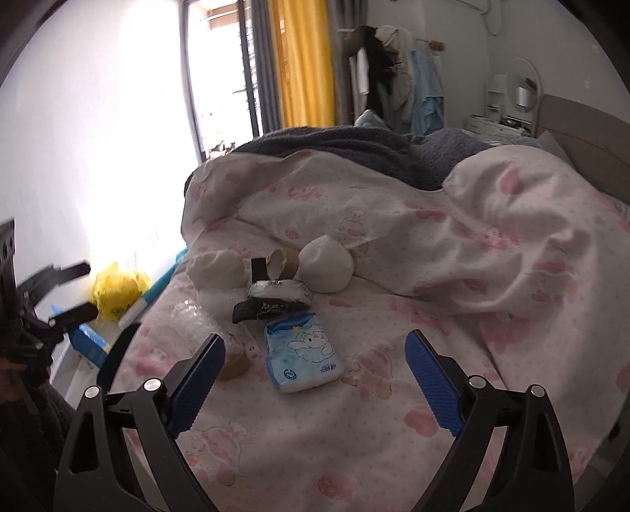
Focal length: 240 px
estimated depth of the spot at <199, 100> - 1.841 metres.
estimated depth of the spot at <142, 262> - 1.256 metres.
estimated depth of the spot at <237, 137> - 2.769 metres.
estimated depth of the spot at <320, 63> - 1.418 metres.
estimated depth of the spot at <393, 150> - 0.367 metres.
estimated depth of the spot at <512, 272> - 0.164 metres.
